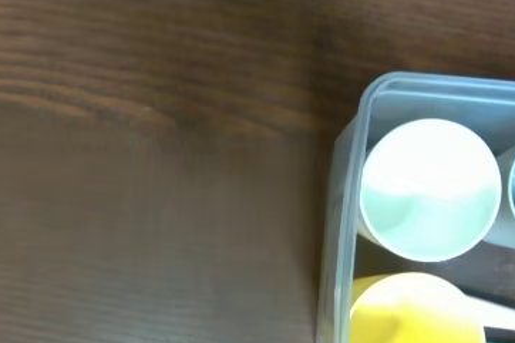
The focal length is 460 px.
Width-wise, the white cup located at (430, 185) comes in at 3.0 inches.
